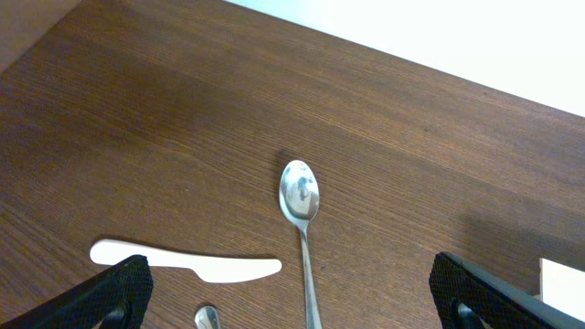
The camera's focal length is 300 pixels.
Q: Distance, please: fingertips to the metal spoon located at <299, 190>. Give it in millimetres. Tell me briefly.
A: The separation between the fingertips and the metal spoon located at <299, 190> measures 201 millimetres.
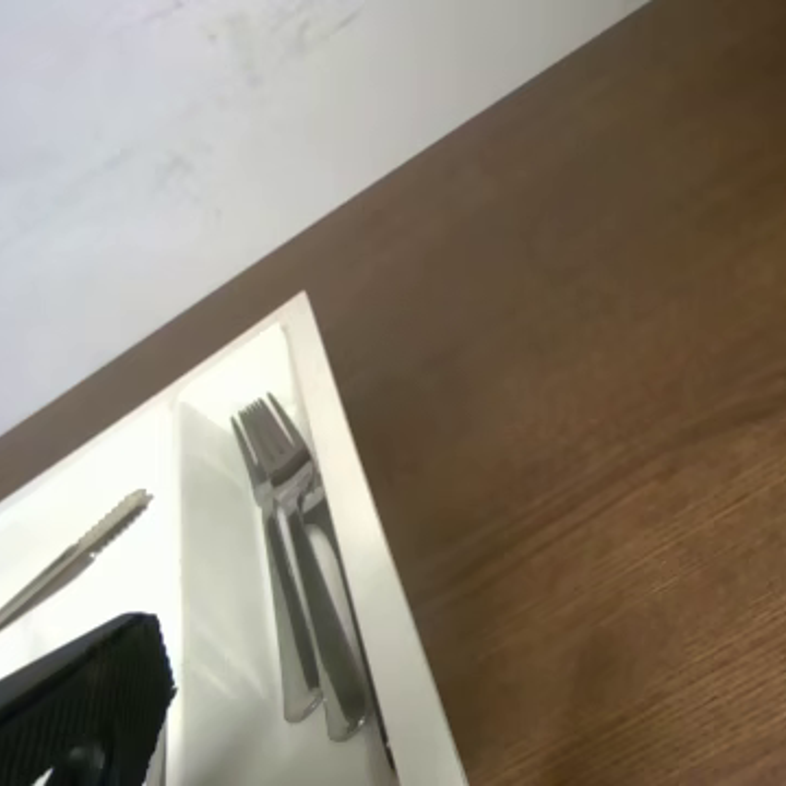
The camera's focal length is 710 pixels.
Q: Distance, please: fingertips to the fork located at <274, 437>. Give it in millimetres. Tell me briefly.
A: The separation between the fingertips and the fork located at <274, 437> measures 299 millimetres.
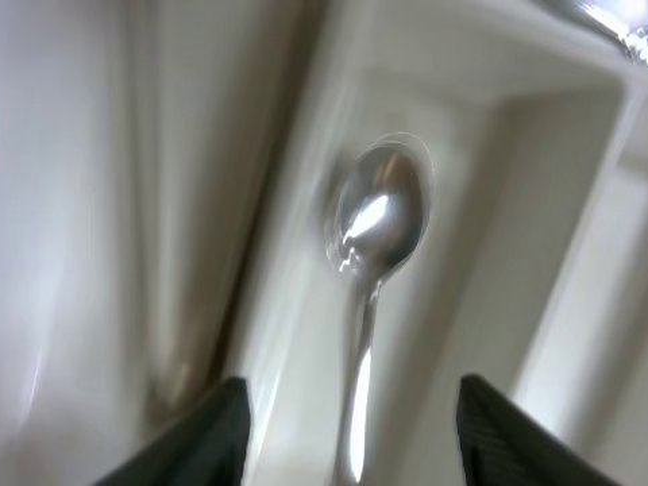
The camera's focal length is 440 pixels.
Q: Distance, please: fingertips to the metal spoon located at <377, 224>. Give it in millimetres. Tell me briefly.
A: The separation between the fingertips and the metal spoon located at <377, 224> measures 113 millimetres.
